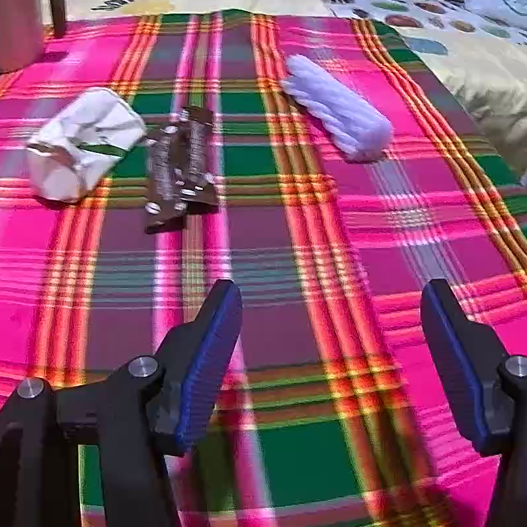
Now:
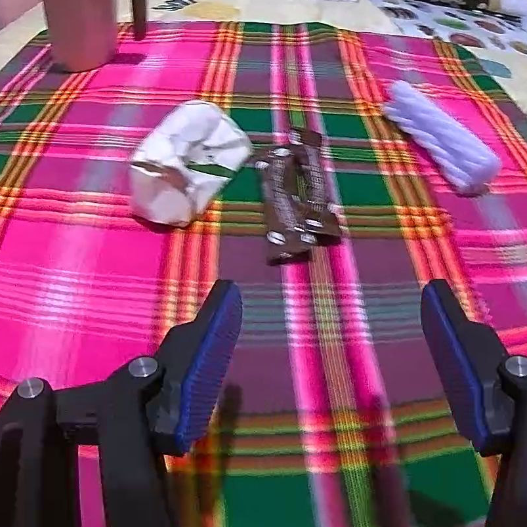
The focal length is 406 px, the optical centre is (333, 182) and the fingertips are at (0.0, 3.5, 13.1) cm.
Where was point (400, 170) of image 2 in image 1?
[290, 140]
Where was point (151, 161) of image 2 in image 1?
[42, 142]
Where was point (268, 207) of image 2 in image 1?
[151, 180]
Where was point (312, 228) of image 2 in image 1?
[184, 197]
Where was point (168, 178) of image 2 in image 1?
[57, 158]
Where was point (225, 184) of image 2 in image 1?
[116, 162]
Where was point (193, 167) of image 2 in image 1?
[85, 147]
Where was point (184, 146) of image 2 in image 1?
[74, 127]
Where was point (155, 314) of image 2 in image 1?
[43, 281]
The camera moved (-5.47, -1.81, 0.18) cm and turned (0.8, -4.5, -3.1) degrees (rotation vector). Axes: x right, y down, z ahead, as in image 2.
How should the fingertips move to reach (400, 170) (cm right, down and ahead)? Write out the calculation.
Same point in image 1: (290, 140)
Lens distortion: small
Without the rotation = (290, 140) rotated by (-0.8, 4.5, 3.1) degrees = (324, 145)
Parallax in x = 324 - 400 = -76 px
Pixels from centre = 324 - 333 = -9 px
Depth = (focal length * move right - pixels from centre * move ahead) / parallax = (406 * (-5.47) - (-9) * 0.18) / (-76) = (-2220.82 - (-1.62)) / (-76) = -2219.2 / (-76) = 29.2 cm
Right of the camera = (x - centre x) * depth / focal length = (400 - 333) * 29.2 / 406 = 4.8 cm
Down from the camera = (y - centre y) * depth / focal length = (170 - 182) * 29.2 / 406 = -0.9 cm
From the fingertips = (right, down, depth) - fingertips = (4.8, -0.9, 29.2) - (0.0, 3.5, 13.1) = (4.8, -4.4, 16.1) cm
Between the fingers? no
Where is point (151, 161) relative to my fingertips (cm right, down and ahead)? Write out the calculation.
Same point in image 1: (42, 142)
Lens distortion: too large to triangulate
Depth ≈ 20.3 cm
Right of the camera ≈ -9.8 cm
Down from the camera ≈ -1.2 cm
From the fingertips = (right, down, depth) - fingertips = (-9.8, -1.2, 20.3) - (0.0, 3.5, 13.1) = (-9.8, -4.7, 7.2) cm
Between the fingers? no
